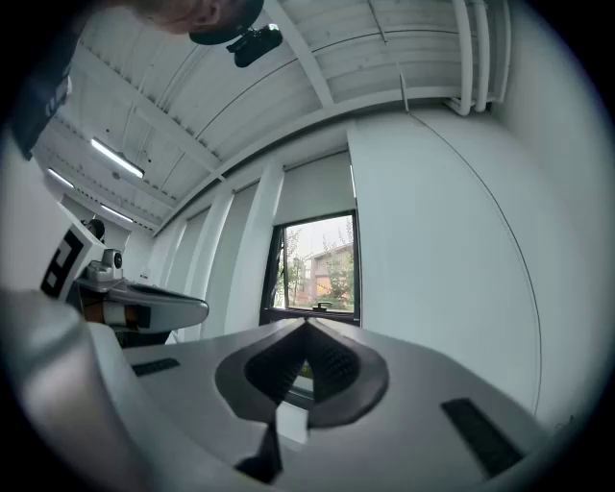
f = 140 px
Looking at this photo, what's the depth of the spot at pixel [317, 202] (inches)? 45 in
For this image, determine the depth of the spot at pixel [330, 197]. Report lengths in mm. 1115 mm
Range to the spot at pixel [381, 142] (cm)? 83 cm
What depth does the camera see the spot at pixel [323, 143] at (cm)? 125 cm
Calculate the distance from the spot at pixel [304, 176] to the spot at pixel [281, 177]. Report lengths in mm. 267 mm
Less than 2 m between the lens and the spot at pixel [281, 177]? yes
